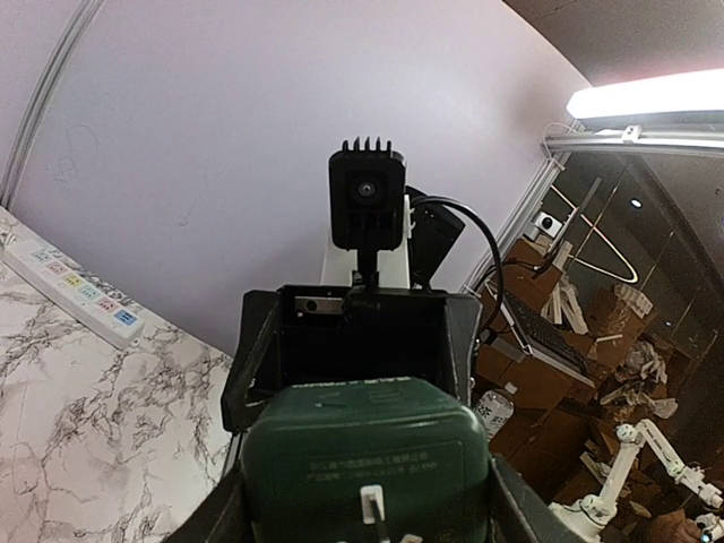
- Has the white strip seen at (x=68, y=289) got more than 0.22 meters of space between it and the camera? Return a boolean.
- True
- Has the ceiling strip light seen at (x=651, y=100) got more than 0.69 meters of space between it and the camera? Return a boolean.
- False
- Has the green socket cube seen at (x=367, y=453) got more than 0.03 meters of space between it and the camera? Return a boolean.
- True
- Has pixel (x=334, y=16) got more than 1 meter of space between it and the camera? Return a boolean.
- False
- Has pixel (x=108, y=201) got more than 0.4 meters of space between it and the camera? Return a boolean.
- True
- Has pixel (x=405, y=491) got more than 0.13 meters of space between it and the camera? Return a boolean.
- False
